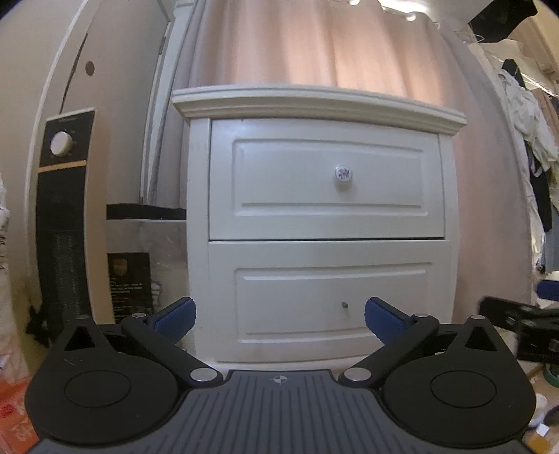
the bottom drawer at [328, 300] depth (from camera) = 14.0 inches.
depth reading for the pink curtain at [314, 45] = 29.7 inches.
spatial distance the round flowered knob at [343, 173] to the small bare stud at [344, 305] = 7.3 inches.
